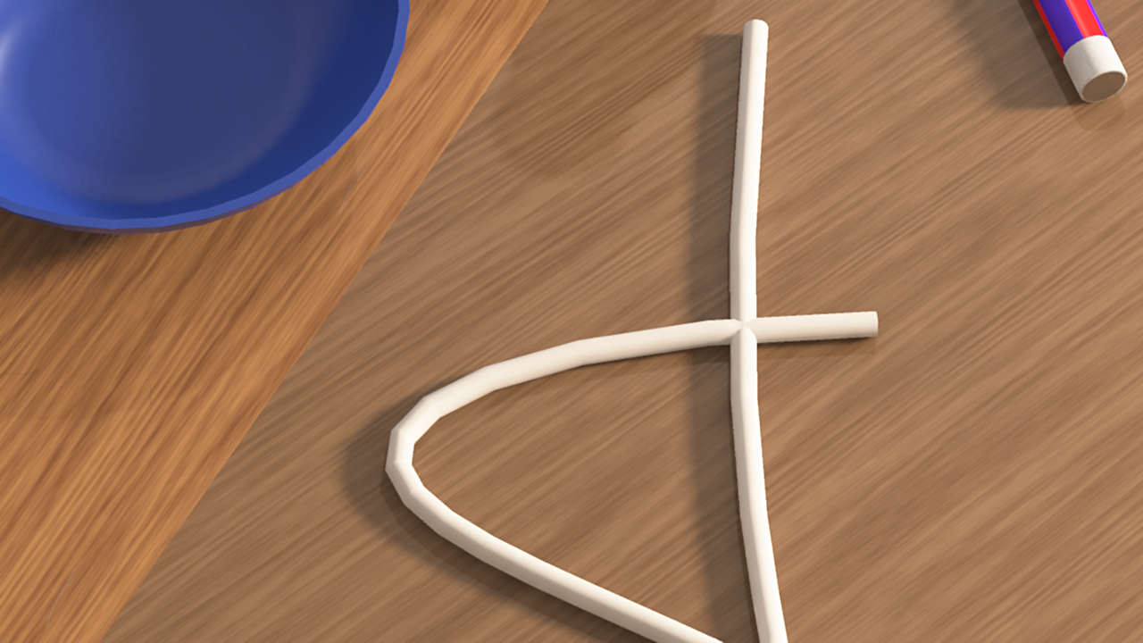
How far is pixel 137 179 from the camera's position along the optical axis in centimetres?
114.7

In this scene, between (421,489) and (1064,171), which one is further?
(1064,171)

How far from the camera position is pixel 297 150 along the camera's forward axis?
1140mm

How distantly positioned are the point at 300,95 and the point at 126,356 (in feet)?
0.310

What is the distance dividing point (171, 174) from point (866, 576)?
22.5 cm

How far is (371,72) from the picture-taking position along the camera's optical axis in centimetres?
113.8

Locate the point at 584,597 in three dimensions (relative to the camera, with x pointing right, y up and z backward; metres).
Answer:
(0.003, -0.071, -1.073)

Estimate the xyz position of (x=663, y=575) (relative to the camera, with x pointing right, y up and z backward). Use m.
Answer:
(0.024, -0.066, -1.084)

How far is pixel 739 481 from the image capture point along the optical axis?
3.592ft

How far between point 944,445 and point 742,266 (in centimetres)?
7.5

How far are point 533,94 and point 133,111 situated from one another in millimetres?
112

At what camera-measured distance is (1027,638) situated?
1.076 m

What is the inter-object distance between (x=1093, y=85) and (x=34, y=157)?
29.6 cm

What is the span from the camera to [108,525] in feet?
3.573

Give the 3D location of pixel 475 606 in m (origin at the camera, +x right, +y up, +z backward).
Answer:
(-0.025, -0.074, -1.078)

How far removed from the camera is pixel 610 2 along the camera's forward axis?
1.191m

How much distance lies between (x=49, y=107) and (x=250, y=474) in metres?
0.132

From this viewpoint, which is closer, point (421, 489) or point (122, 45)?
point (421, 489)

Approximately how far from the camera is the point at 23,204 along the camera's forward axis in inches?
44.06

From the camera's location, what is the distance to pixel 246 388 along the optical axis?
1114 mm
